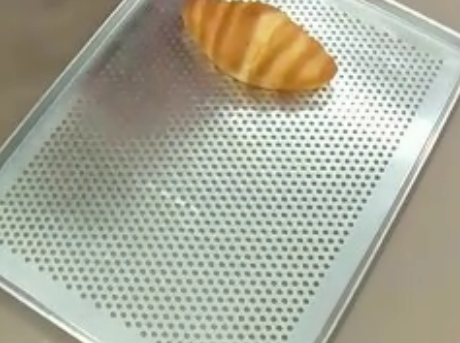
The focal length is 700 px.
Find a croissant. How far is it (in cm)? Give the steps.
Location: (247, 37)
Edges: (239, 80), (274, 9)
Size in the image = sqrt((274 - 239)^2 + (80 - 9)^2) = 79 px
Physical size ≈ 6.7 cm
Depth = focal length * physical size / size in the image = 700 * 6.7 / 79 = 59.4 cm
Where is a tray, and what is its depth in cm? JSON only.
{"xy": [195, 218], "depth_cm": 55.5}
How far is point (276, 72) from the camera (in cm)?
56.9
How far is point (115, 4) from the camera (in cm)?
64.6
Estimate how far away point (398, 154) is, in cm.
56.2
